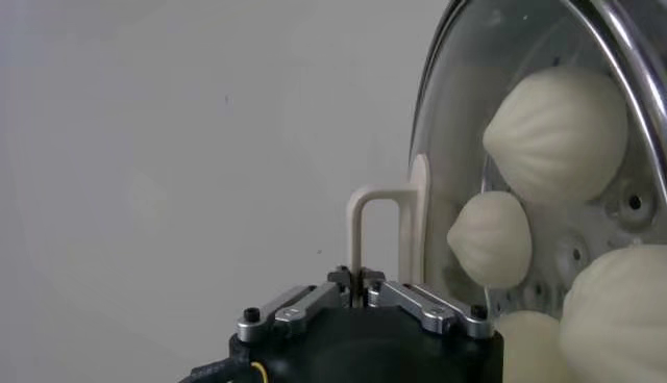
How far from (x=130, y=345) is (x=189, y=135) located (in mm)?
317

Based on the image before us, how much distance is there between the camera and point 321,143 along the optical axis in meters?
0.487

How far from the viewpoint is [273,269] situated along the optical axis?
499mm

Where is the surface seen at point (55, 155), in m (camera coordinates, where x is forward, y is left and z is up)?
(0.478, 0.397, 0.055)

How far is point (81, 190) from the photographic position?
482mm

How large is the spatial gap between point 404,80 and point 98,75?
0.430m

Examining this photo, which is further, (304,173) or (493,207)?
(304,173)

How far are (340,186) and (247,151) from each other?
0.461 ft

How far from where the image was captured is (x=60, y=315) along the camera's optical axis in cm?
49.4

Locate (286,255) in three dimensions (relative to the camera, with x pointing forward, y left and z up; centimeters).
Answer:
(49.8, 7.4, -8.8)

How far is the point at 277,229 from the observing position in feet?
1.620

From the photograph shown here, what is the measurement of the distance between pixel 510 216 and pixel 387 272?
0.917ft

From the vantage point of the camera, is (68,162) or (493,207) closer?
(493,207)

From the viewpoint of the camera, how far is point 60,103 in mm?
473

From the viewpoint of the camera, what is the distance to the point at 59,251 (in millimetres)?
487

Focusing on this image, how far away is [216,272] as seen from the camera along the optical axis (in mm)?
493

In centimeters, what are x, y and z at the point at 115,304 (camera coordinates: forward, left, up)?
(49.2, 32.1, -15.9)

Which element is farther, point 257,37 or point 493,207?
point 257,37

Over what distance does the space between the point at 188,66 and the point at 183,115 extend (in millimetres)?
69

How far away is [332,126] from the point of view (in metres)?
0.485

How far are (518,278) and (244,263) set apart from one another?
360mm
